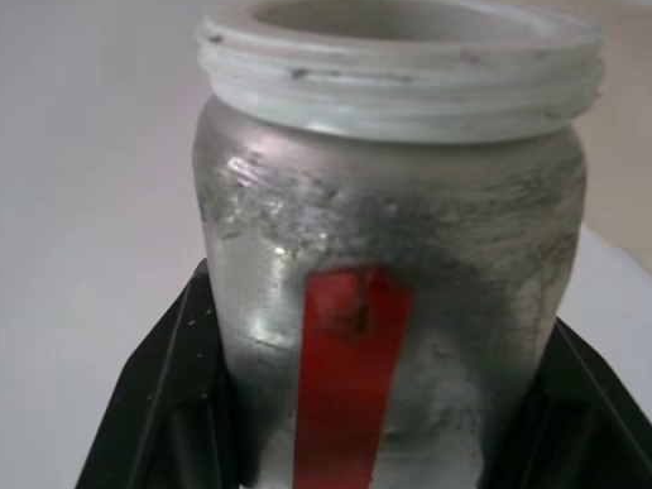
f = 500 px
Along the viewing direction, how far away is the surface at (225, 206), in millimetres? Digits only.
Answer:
57
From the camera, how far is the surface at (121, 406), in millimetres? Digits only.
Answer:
58
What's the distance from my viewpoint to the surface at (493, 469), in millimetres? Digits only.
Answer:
71
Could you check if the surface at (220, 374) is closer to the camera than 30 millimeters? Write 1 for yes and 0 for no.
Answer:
0
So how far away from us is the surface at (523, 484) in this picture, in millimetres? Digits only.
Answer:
69
